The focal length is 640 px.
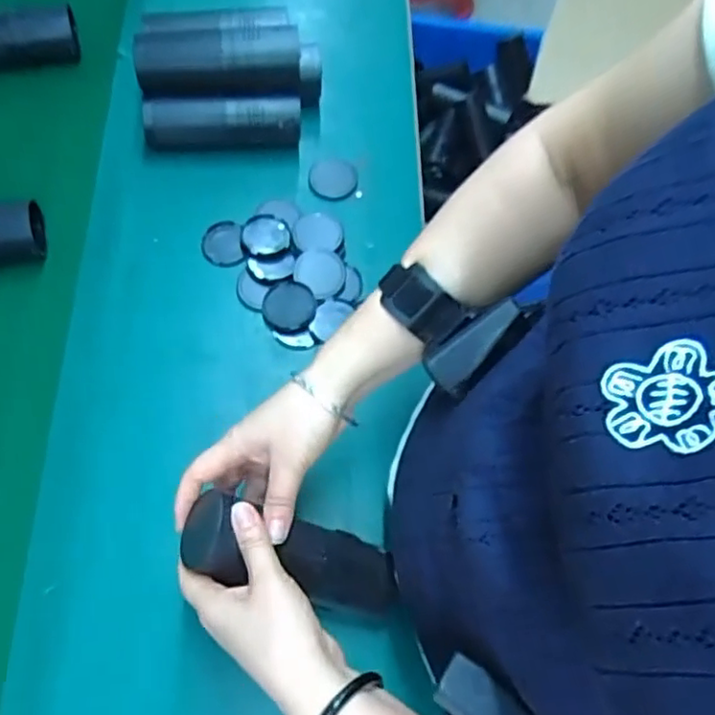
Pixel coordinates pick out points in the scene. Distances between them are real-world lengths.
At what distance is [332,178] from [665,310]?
0.521 meters

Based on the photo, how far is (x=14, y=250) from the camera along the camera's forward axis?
592 mm

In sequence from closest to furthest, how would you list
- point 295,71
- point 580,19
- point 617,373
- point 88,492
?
point 617,373
point 88,492
point 295,71
point 580,19

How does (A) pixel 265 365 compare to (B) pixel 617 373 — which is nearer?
(B) pixel 617 373

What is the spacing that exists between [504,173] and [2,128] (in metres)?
1.081

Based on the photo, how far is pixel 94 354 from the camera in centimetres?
61.1

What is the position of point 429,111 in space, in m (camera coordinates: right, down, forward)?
(0.141, -0.494, 1.308)

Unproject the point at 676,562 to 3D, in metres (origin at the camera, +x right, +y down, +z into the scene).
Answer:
(0.082, 0.053, 0.174)

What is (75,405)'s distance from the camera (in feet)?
2.000

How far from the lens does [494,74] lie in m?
1.348

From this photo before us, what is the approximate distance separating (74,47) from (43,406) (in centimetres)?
43.4

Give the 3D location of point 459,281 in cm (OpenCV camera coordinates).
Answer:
(6.3, -4.8, 41.0)

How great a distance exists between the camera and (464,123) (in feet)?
4.381

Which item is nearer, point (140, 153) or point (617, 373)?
point (617, 373)

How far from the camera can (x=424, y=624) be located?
0.395 m

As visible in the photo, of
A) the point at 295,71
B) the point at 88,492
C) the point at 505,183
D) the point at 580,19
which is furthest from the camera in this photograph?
the point at 580,19

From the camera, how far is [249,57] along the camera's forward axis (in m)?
0.631

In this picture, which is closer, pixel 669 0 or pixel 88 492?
pixel 88 492

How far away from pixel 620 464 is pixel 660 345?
3.9 centimetres

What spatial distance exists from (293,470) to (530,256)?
0.203 metres

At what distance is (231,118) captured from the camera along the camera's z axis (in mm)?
667

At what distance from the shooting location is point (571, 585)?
0.205m

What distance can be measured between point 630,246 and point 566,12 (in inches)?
41.17
